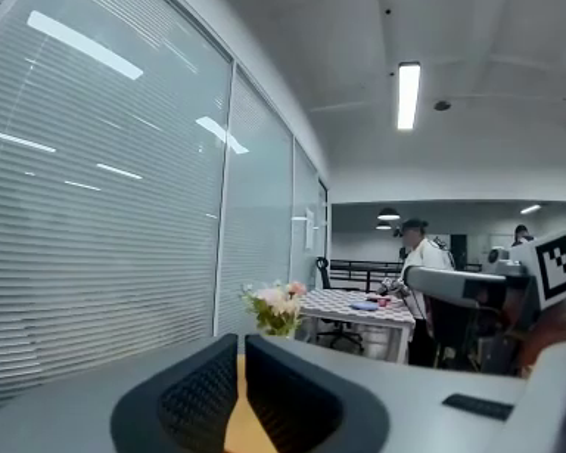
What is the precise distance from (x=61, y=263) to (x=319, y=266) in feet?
9.581

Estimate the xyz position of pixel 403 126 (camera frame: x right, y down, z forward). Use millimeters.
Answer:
(1670, -1336, 2832)

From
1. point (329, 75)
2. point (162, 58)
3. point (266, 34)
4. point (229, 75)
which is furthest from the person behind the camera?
point (329, 75)

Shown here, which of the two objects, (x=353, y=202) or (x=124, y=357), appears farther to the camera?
(x=353, y=202)

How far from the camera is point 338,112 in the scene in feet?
11.902

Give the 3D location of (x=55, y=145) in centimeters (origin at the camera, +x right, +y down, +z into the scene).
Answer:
(-60.7, -23.4, 39.1)

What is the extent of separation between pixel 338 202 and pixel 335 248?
131.6 cm

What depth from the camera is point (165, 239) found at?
78.1cm

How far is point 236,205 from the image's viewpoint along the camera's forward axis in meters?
1.246

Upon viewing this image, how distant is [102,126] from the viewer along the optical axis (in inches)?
20.56

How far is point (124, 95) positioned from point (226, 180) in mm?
649

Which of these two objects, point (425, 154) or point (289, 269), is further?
point (425, 154)

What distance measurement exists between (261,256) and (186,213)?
74.9cm

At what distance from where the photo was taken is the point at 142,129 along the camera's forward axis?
666 millimetres

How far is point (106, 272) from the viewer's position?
21.67 inches

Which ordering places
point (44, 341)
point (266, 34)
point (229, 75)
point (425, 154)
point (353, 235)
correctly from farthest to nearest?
point (353, 235) > point (425, 154) > point (266, 34) > point (229, 75) > point (44, 341)

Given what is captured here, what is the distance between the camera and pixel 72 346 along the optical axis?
423 mm

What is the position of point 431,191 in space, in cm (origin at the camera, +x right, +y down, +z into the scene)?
(263.7, -61.4, 373.9)

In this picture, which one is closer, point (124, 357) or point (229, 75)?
point (124, 357)

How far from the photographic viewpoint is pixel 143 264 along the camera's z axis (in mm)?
684

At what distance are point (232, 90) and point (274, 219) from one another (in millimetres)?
979

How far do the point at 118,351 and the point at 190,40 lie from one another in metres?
1.429

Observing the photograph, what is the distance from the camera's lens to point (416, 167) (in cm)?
383.6
